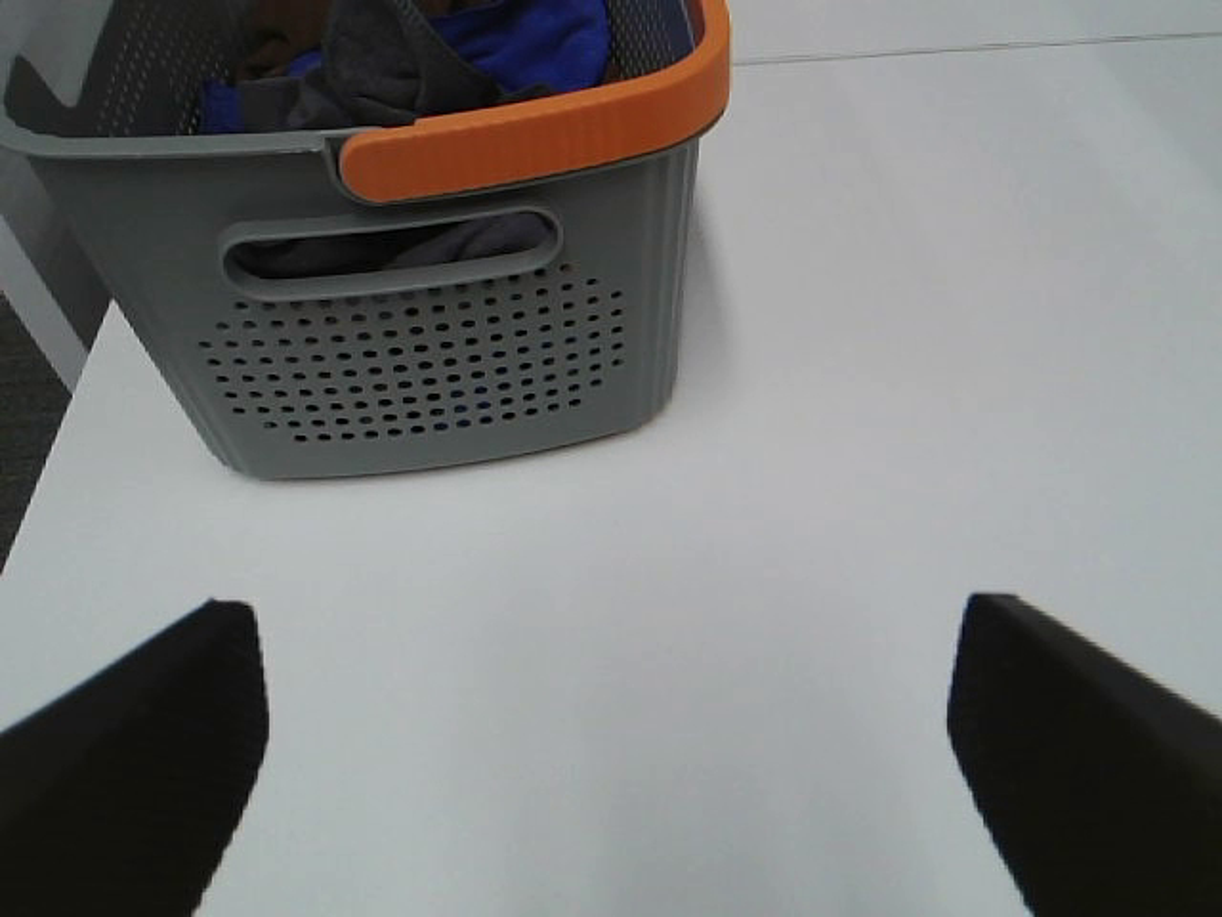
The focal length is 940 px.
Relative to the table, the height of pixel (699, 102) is 18.4 cm.
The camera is 35.9 cm above the table.
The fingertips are 24.7 cm off the table.
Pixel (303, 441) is 3.7 cm above the table.
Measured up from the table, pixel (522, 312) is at 10.0 cm.
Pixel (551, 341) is 8.2 cm above the table.
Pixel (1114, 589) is 0.0 cm above the table.
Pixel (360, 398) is 6.4 cm above the table.
